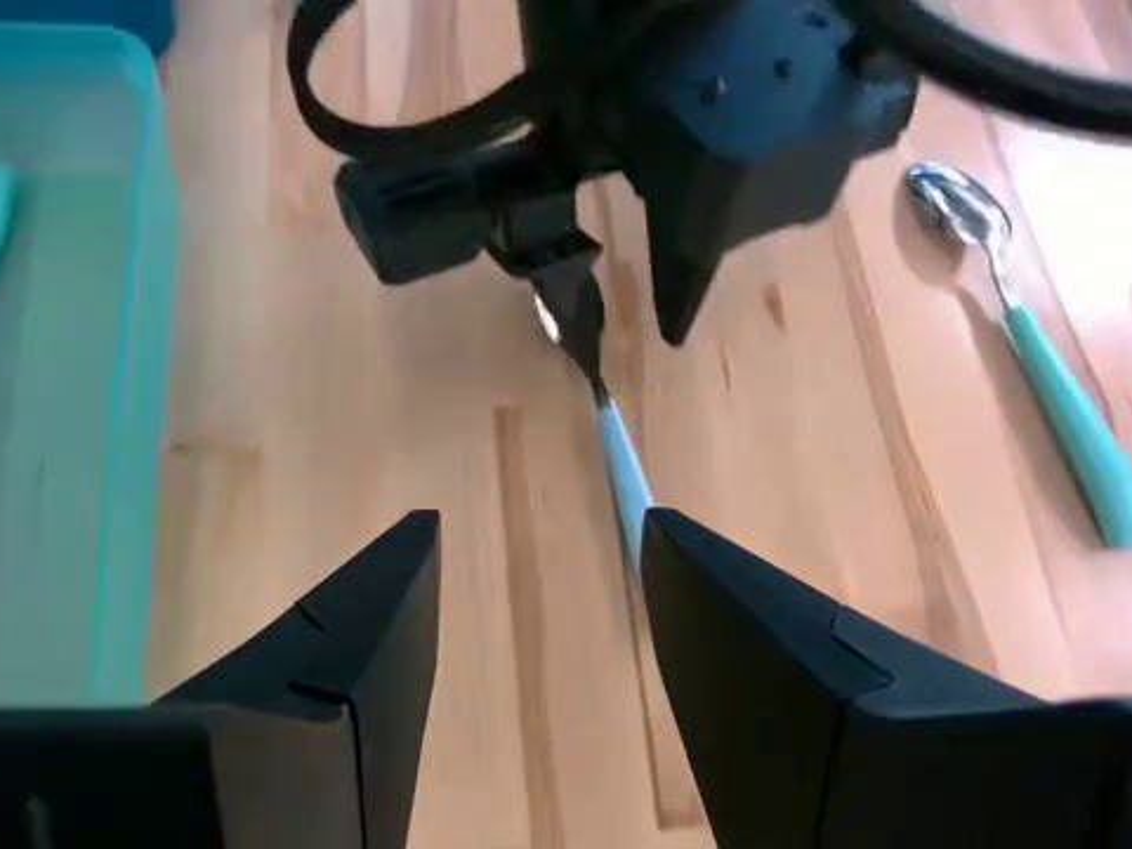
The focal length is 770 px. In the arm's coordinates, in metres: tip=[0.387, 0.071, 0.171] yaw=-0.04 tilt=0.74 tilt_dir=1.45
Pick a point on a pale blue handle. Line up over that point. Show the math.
Pale blue handle: pixel (1095, 451)
Spot straight below the gripper: (483, 662)
Offset right in the image ≈ 0.254 m
Offset up in the image ≈ 0.083 m
Image right, in the arm's axes = (cos(yaw), sin(yaw)) = (cos(-0.04), sin(-0.04)) = (0.999, -0.040)
Image up, in the arm's axes = (-sin(yaw), cos(yaw)) = (0.040, 0.999)
Move = offset right × image right + offset up × image up = 0.254 × (0.999, -0.040) + 0.083 × (0.040, 0.999) = (0.257, 0.073) m
Goal = tip + move = (0.387, 0.071) + (0.257, 0.073) = (0.644, 0.144) m
Distance to move = √(0.257² + 0.073²) = 0.267 m
Lined up to begin with (within 0.02 m)? 0.267 ≥ 0.02, so no
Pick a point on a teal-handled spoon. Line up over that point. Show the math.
Teal-handled spoon: pixel (958, 203)
Spot straight below the gripper: (483, 662)
Offset right in the image ≈ 0.221 m
Offset up in the image ≈ 0.204 m
Image right, in the arm's axes = (cos(yaw), sin(yaw)) = (cos(-0.04), sin(-0.04)) = (0.999, -0.040)
Image up, in the arm's axes = (-sin(yaw), cos(yaw)) = (0.040, 0.999)
Move = offset right × image right + offset up × image up = 0.221 × (0.999, -0.040) + 0.204 × (0.040, 0.999) = (0.229, 0.195) m
Goal = tip + move = (0.387, 0.071) + (0.229, 0.195) = (0.616, 0.266) m
Distance to move = √(0.229² + 0.195²) = 0.301 m
Lined up to begin with (within 0.02 m)? 0.301 ≥ 0.02, so no
